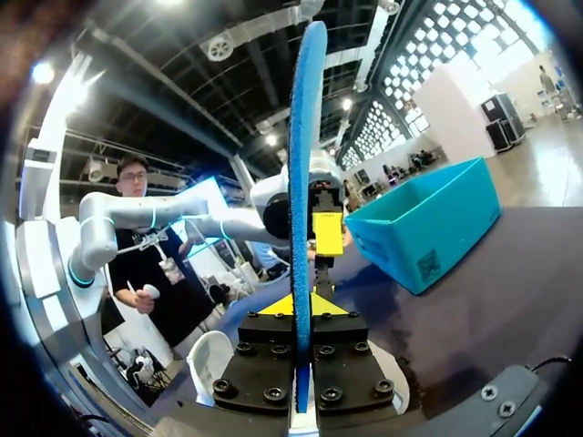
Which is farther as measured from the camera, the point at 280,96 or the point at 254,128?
the point at 254,128

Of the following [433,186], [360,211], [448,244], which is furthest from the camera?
[360,211]

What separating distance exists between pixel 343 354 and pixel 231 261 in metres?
4.95

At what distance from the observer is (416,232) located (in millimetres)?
261

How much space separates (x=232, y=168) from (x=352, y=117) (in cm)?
598.8

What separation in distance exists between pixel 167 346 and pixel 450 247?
141.09 inches

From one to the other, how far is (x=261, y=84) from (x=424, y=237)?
641.1cm

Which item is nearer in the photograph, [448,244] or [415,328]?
[415,328]

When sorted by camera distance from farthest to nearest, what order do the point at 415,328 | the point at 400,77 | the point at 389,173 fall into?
the point at 389,173 > the point at 400,77 > the point at 415,328

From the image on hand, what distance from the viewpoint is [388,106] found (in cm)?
622.4

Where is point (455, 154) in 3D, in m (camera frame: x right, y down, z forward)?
(4.425, -2.036, 4.035)

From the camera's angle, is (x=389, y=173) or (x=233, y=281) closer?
(x=233, y=281)

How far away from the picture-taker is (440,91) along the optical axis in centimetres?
324.7

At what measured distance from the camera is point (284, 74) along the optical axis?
4.62 metres

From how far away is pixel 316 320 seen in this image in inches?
3.15

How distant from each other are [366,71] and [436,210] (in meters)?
7.82

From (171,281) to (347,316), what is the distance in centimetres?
95.7

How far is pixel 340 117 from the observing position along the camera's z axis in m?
7.98

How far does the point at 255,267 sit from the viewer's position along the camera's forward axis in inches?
184.27

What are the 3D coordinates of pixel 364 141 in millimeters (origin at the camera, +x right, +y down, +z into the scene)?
(2773, -3788, 7951)

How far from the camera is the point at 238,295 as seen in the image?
3932 mm

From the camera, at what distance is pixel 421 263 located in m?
0.26

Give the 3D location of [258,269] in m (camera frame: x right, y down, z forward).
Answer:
(-1.180, 1.176, 4.710)
